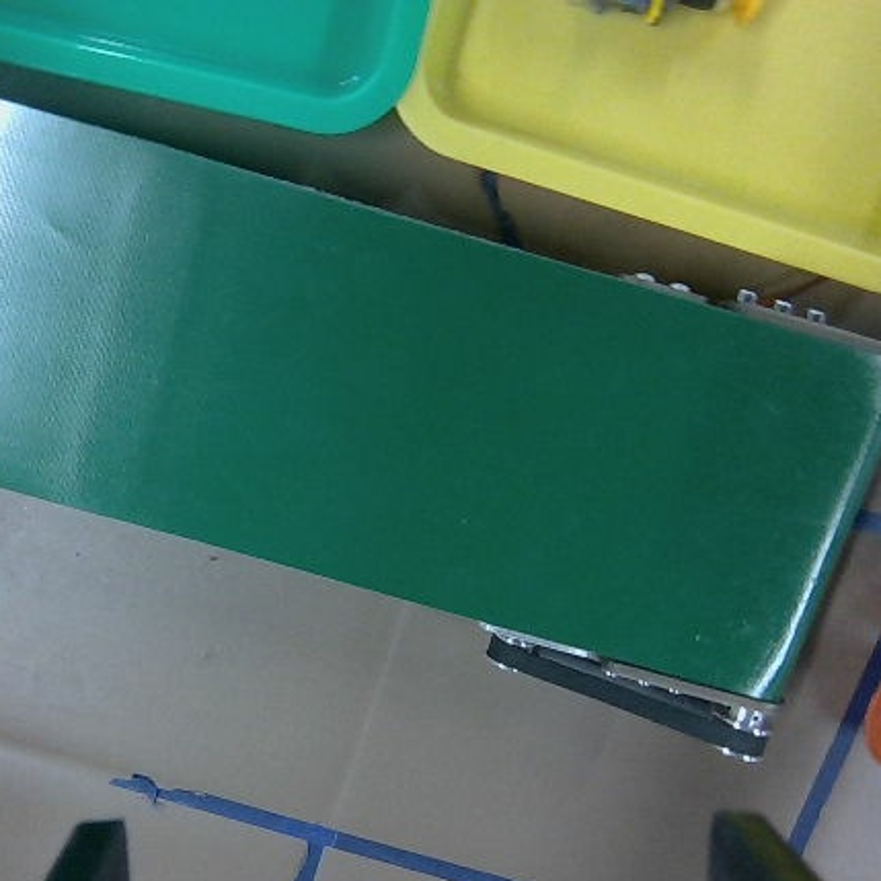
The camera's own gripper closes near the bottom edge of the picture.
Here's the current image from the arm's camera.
What forward advance puts the fingertips level with the yellow tray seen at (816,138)? I need it in cm. A rough figure will do. Spell it out.
Twenty-eight centimetres.
Need to align with the yellow tray: what's my horizontal and vertical correction? I need it in cm. A rough figure will do. Spell it out.
Right: twenty centimetres, up: nineteen centimetres.
